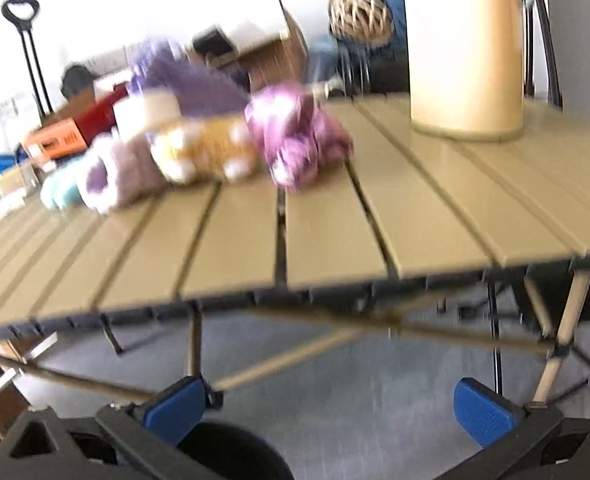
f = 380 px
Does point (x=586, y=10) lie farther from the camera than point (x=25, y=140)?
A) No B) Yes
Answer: B) Yes
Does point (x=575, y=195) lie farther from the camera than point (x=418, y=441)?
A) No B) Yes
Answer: A) No
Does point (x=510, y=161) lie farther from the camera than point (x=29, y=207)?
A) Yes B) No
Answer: B) No
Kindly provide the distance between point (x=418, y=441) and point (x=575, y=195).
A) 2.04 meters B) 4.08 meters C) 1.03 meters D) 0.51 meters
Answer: D) 0.51 meters
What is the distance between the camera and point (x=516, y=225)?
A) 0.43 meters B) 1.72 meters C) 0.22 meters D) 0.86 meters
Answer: C) 0.22 meters
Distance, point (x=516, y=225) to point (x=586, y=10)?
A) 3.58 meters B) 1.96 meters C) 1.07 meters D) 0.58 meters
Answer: B) 1.96 meters
